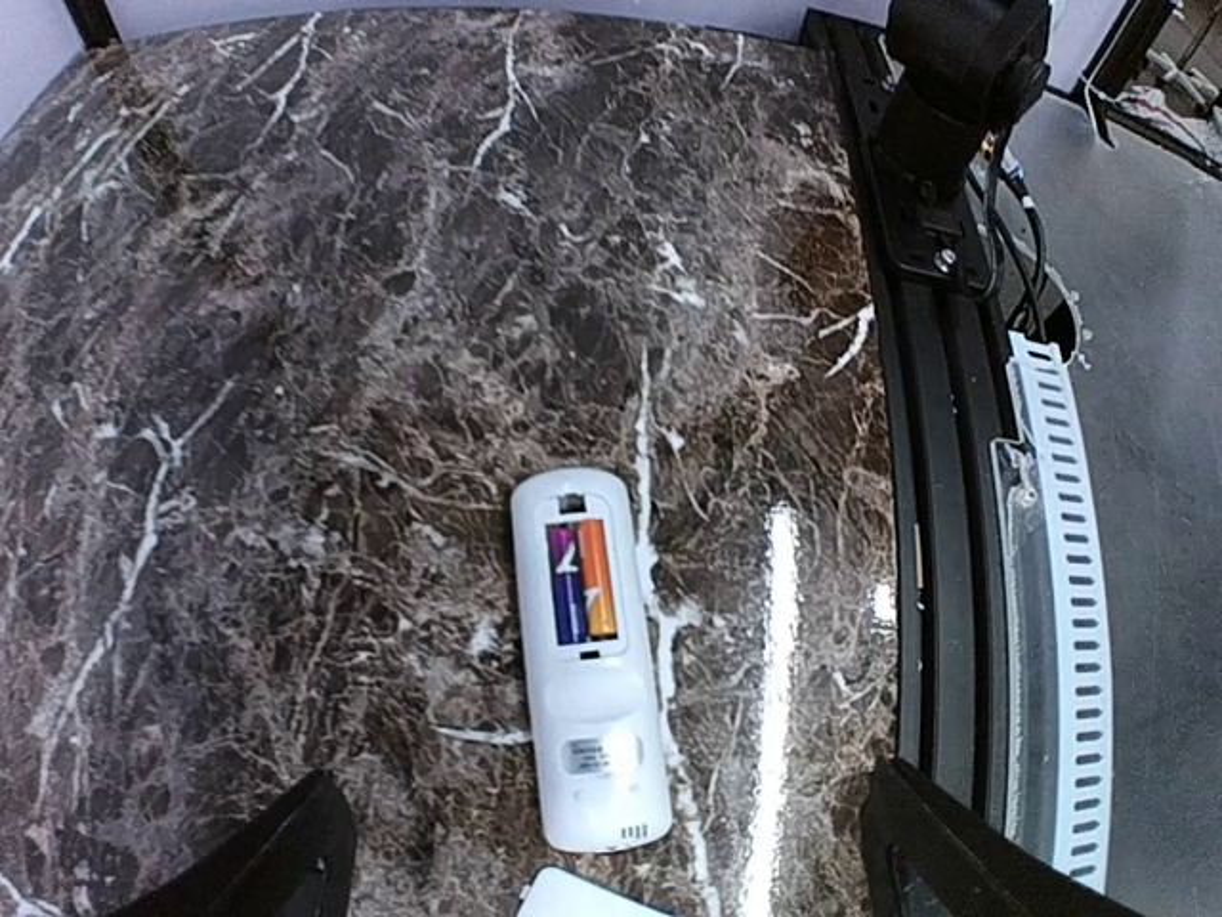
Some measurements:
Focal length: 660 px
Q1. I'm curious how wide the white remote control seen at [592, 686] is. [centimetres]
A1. 4.4 cm

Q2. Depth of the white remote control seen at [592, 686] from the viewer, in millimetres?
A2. 217 mm

